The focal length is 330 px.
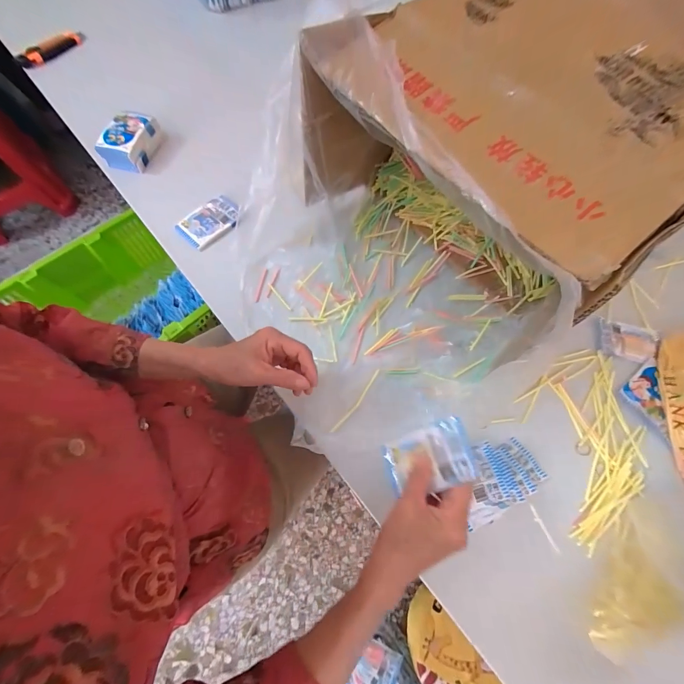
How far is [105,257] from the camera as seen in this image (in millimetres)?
836

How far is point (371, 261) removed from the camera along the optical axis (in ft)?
1.898

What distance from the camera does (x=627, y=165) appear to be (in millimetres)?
316

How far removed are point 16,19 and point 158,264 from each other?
842mm

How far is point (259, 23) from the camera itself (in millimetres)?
800

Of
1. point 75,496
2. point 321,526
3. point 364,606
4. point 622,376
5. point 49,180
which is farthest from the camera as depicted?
point 49,180

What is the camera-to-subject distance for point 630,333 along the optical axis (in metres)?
0.545

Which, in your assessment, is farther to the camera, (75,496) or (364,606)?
(364,606)

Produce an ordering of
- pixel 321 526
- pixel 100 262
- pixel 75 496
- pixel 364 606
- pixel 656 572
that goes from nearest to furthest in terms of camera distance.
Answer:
1. pixel 75 496
2. pixel 364 606
3. pixel 656 572
4. pixel 100 262
5. pixel 321 526

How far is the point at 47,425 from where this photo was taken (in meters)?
0.254

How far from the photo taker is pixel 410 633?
0.778m

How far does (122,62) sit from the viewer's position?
90.7 centimetres

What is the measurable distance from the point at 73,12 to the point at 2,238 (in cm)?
84.2

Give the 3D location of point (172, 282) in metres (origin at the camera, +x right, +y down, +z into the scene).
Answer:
(-0.416, -0.145, 0.817)

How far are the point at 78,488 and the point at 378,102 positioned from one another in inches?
17.57

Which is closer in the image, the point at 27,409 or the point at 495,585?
the point at 27,409

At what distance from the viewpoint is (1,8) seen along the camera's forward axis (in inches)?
37.74

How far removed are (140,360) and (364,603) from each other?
33.1 cm

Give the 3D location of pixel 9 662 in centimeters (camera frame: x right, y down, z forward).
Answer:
(-15.9, 15.3, 16.0)

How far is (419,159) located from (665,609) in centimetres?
55.5

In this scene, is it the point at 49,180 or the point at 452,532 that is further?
the point at 49,180

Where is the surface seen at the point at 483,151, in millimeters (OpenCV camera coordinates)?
(143, -193, 339)

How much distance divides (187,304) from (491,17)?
744 mm
